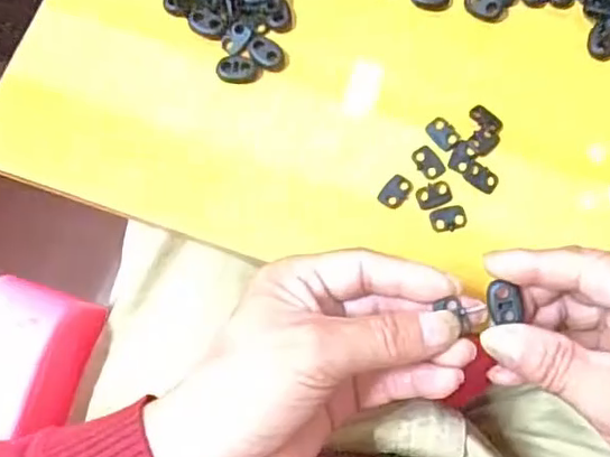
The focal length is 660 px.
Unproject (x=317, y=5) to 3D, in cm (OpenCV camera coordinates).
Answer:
(0.8, -12.7, 37.6)

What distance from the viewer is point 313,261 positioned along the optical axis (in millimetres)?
297

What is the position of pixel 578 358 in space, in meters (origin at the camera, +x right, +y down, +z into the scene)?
(0.111, 0.053, 0.264)

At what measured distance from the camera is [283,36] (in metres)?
0.37

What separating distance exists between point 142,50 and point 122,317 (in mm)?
144

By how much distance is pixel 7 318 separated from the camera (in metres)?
0.33

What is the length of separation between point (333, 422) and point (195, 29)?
0.22m

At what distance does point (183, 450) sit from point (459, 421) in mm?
157

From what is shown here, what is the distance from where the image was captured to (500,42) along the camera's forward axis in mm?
368

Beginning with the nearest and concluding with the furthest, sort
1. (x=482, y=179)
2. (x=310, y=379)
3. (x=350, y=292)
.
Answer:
(x=310, y=379) < (x=350, y=292) < (x=482, y=179)

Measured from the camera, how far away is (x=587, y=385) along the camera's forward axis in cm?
25.6

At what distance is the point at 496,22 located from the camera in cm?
36.7

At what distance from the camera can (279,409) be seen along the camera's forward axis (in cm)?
25.7

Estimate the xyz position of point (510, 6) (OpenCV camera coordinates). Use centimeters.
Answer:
(11.6, -12.5, 36.6)

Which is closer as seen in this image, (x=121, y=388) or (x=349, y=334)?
(x=349, y=334)

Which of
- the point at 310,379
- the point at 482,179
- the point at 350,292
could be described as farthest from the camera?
the point at 482,179

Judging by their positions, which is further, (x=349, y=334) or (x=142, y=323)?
(x=142, y=323)

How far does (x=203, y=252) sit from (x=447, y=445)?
0.541 ft

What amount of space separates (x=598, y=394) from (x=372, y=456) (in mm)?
134

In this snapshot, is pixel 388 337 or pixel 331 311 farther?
pixel 331 311

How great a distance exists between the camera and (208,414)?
26.5 cm

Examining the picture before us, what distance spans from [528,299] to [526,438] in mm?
151

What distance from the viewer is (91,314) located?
14.48 inches
